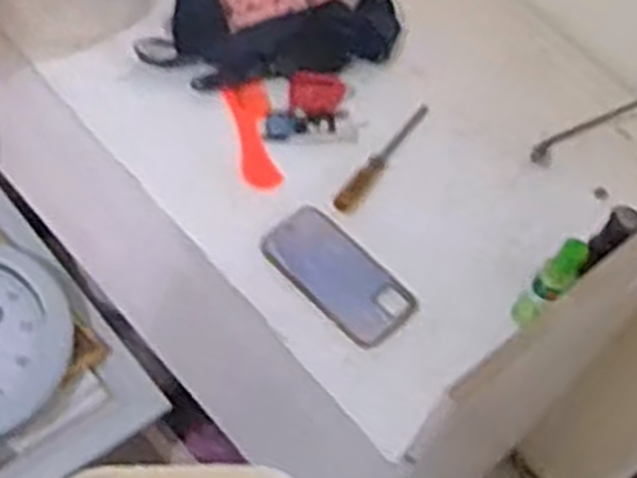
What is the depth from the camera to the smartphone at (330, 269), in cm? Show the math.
Opposite edges: (280, 222), (397, 331)
Actual span parallel to the image plane ≈ 15.3 cm
Span in pixels = sqrt((397 - 280)^2 + (331 - 222)^2) = 160 px
Focal length ≈ 990 px
Depth = focal length * actual span / span in pixels = 990 * 15.3 / 160 = 94.7 cm
